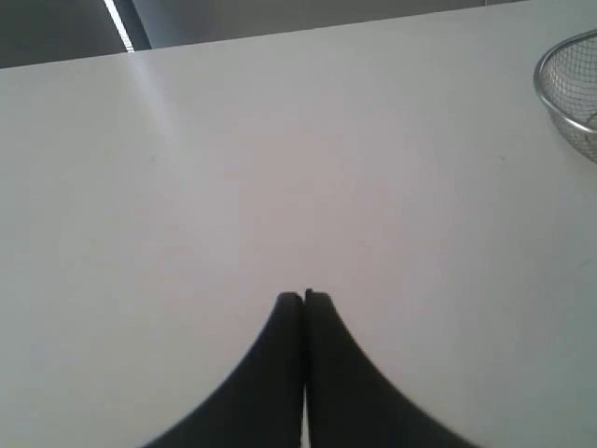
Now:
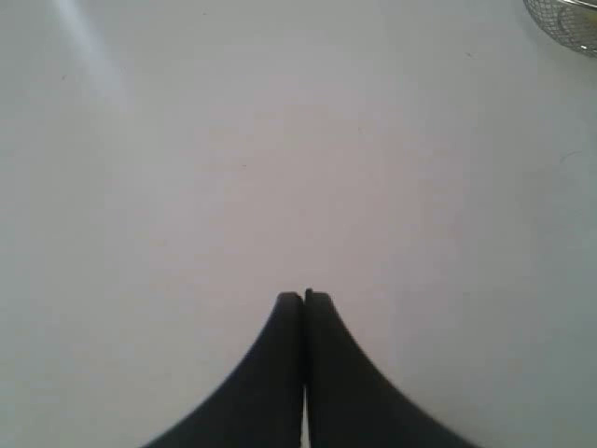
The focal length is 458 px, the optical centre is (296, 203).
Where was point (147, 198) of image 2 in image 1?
[220, 277]
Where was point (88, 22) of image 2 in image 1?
[169, 109]
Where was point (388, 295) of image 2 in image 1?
[424, 382]
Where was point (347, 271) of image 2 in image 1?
[389, 357]
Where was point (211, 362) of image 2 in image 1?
hidden
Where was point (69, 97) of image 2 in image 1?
[154, 179]
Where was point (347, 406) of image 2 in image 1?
on the gripper
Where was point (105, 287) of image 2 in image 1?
[187, 356]
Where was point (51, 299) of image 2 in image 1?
[144, 363]
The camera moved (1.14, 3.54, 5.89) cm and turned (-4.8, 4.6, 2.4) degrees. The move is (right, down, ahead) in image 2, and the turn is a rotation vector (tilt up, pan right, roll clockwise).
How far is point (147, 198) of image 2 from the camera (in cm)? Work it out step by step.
In image 1: (220, 277)
Lens distortion: small
With the camera's turn undone = (220, 277) rotated by (4.8, -4.6, -2.4) degrees = (185, 243)
Parallax in y = 243 - 198 = 45 px
Pixels from centre = 243 - 203 = 40 px
Depth = (focal length × move down - pixels from centre × move ahead) / parallax = (458 × 3.54 - 40 × 5.89) / 45 = (1621.32 - 235.6) / 45 = 1385.72 / 45 = 30.8 cm
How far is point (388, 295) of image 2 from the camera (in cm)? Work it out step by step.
In image 1: (424, 382)
Lens distortion: small
With the camera's turn undone = (424, 382) rotated by (4.8, -4.6, -2.4) degrees = (388, 332)
Parallax in y = 332 - 295 = 37 px
Pixels from centre = 332 - 203 = 129 px
Depth = (focal length × move down - pixels from centre × move ahead) / parallax = (458 × 3.54 - 129 × 5.89) / 37 = (1621.32 - 759.81) / 37 = 861.51 / 37 = 23.3 cm
